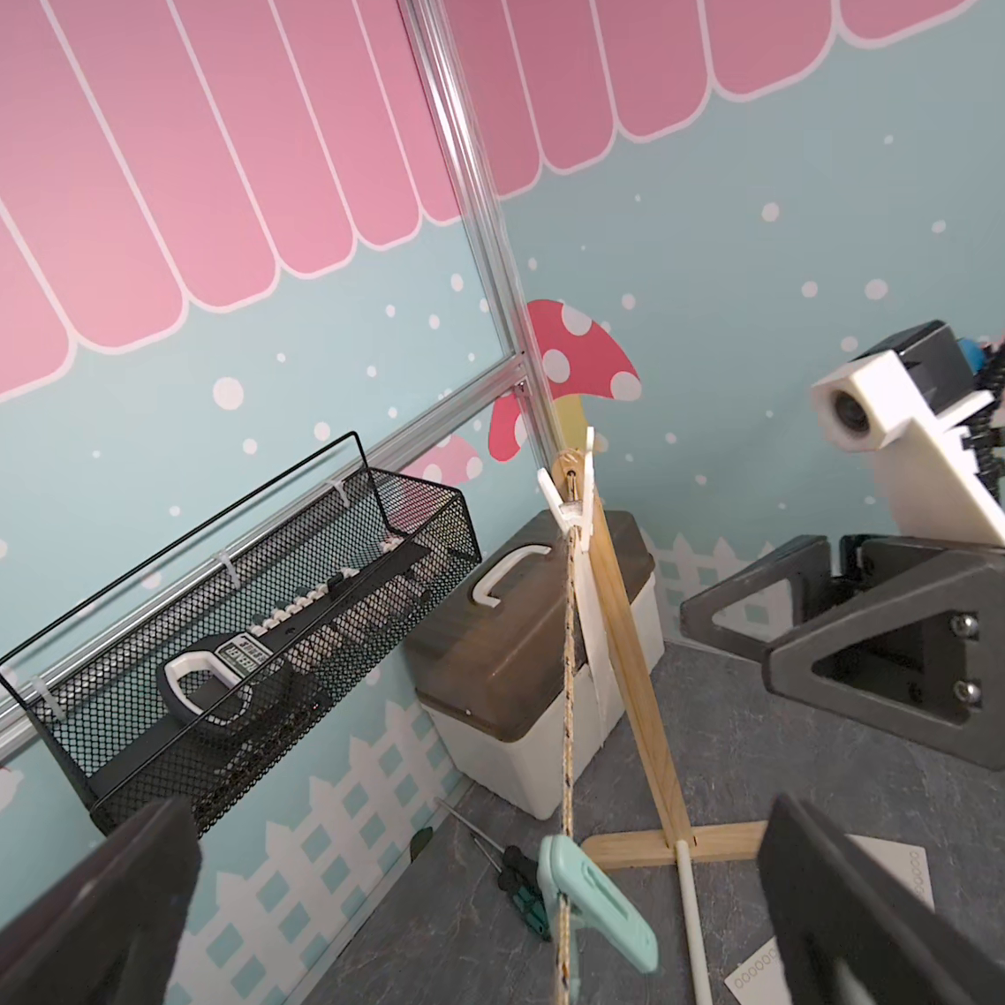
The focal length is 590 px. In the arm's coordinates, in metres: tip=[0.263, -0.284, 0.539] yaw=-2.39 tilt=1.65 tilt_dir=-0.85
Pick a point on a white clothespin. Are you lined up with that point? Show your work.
White clothespin: pixel (567, 512)
Where the gripper would land if it went straight down: below the image
Gap right in the image ≈ 0.036 m
Gap up in the image ≈ 0.260 m
Image right, in the arm's axes = (cos(yaw), sin(yaw)) = (cos(-2.39), sin(-2.39)) = (-0.731, -0.683)
Image up, in the arm's axes = (-sin(yaw), cos(yaw)) = (0.683, -0.731)
Move = gap right × image right + gap up × image up = 0.036 × (-0.731, -0.683) + 0.260 × (0.683, -0.731) = (0.151, -0.215) m
Goal = tip + move = (0.263, -0.284) + (0.151, -0.215) = (0.414, -0.499) m
Length of the move = √(0.151² + (-0.215)²) = 0.263 m
Lined up (within 0.02 m)? 0.263 ≥ 0.02, so no
